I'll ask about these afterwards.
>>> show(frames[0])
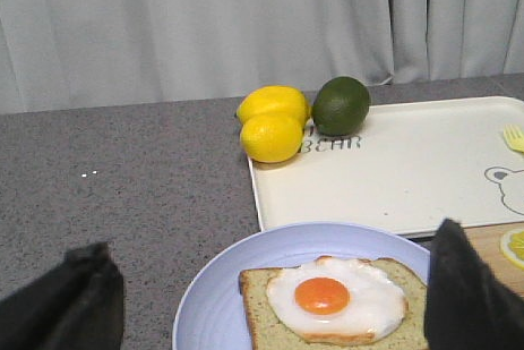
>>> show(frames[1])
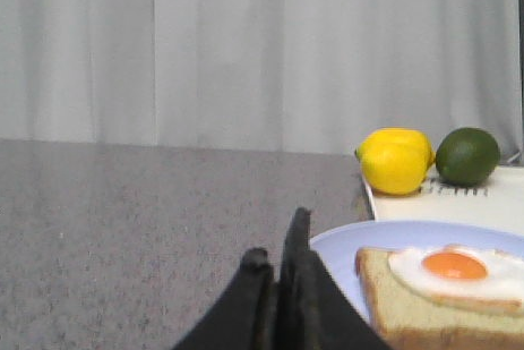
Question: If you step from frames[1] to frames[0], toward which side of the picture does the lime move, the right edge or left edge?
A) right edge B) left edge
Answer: B) left edge

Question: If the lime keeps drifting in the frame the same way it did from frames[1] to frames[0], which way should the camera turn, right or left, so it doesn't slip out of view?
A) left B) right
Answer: A) left

